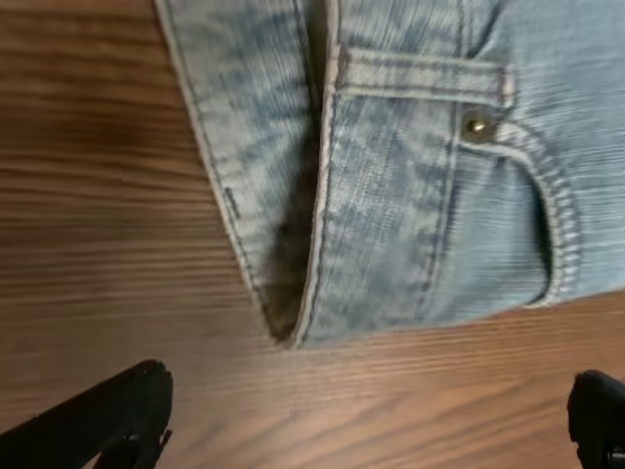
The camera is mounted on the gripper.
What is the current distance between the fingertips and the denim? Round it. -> About 7 cm from the denim.
